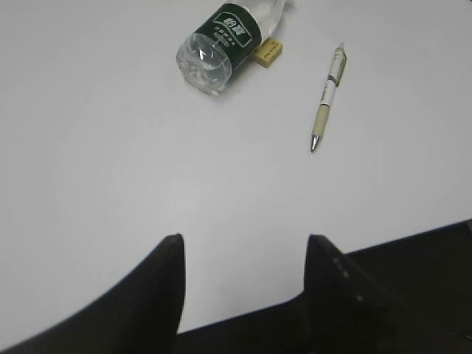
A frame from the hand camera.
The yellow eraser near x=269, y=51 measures 2.2 cm across.
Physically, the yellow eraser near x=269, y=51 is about 3.5 cm in length.
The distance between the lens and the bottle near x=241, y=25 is 37.1 cm.
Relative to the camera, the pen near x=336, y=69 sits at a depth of 40.2 cm.
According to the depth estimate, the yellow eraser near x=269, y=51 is 41.0 cm from the camera.
